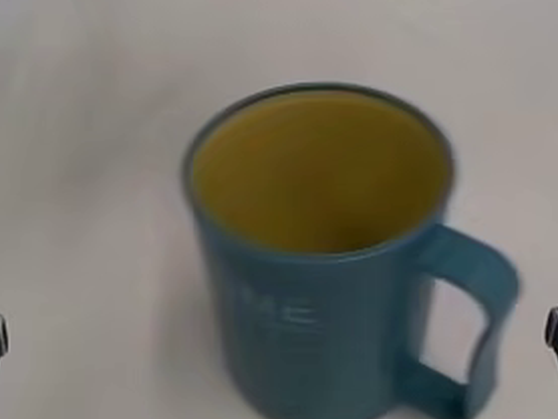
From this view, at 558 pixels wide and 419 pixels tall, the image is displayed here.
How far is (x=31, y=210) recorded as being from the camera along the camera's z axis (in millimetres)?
355

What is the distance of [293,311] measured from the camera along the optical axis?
0.22m

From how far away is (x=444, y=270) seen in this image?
0.707ft

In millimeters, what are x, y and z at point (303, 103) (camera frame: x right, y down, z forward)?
(7, -33, 253)

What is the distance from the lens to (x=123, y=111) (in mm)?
400

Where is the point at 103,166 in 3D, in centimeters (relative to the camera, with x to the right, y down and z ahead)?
(-8.2, -2.0, 37.3)

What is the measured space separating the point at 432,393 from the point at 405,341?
2.8 cm

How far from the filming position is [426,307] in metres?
0.24

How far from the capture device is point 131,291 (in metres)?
0.32

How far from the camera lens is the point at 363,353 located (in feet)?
0.77

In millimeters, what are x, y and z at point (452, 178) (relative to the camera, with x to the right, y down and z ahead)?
(48, -8, 223)

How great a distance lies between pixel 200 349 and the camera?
0.29m

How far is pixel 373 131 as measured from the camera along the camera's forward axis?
25.3 cm
